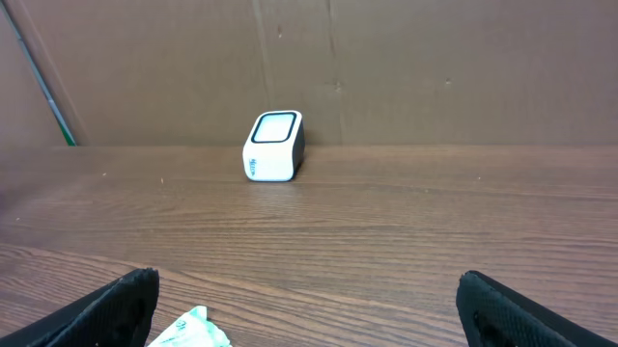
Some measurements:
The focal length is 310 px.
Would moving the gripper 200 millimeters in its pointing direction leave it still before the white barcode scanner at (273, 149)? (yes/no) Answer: Yes.
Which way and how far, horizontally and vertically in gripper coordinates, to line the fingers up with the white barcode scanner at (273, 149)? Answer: Left by 57 millimeters, down by 111 millimeters.
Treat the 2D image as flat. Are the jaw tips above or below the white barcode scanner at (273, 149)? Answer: Below.
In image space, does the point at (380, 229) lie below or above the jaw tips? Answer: Above.
